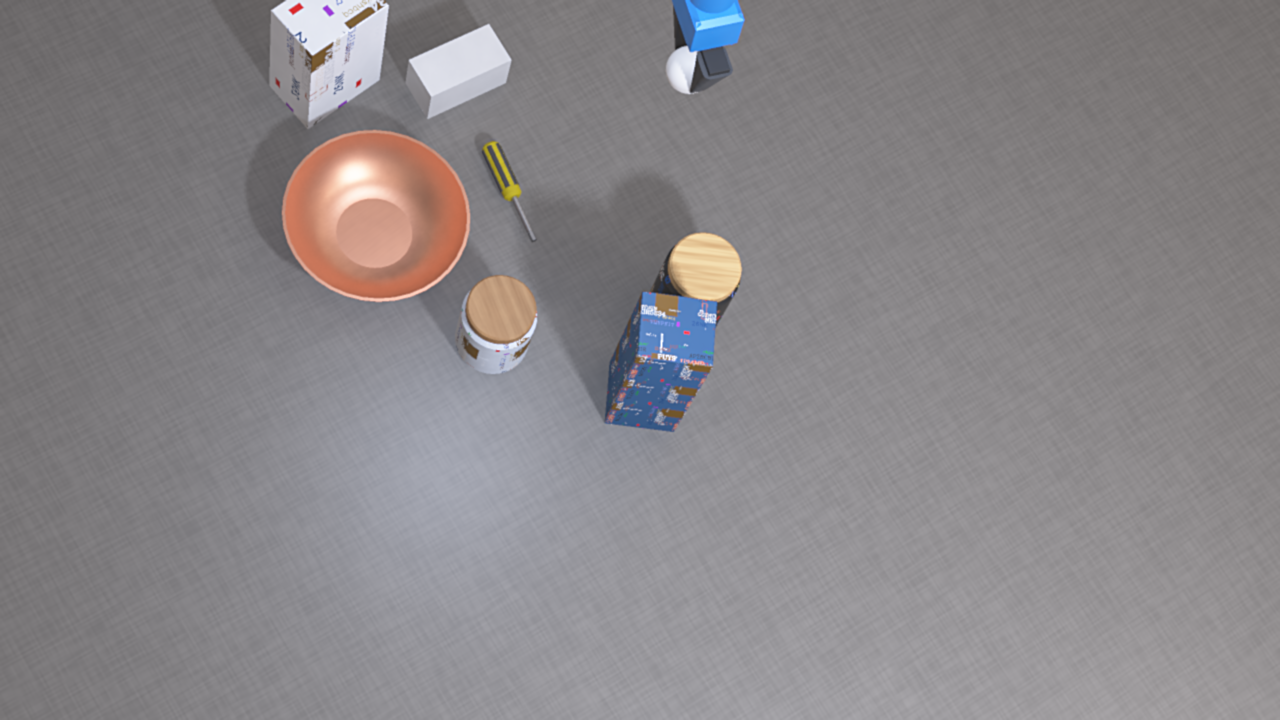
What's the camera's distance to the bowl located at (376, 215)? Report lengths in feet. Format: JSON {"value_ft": 7.1}
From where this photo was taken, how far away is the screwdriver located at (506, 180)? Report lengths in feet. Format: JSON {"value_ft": 7.2}
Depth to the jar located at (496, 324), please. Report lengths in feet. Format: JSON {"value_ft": 6.8}
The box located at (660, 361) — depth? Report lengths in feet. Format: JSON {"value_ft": 6.5}
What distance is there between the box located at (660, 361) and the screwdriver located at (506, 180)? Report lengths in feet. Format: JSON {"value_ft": 1.1}
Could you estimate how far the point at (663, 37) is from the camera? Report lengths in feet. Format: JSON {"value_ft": 7.6}
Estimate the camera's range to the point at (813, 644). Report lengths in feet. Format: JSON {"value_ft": 6.9}
